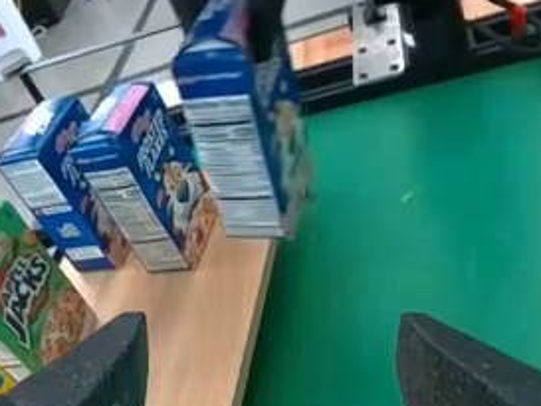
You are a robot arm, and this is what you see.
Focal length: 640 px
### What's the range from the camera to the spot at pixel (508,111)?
56.0 cm or so.

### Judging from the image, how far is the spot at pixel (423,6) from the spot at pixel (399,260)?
Close to 25.8 cm.

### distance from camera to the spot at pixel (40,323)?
Around 40.6 cm.

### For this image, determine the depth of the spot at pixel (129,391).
Close to 8.8 cm.

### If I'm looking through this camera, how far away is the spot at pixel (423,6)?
60.1 cm, roughly.

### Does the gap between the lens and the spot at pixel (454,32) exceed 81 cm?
No.

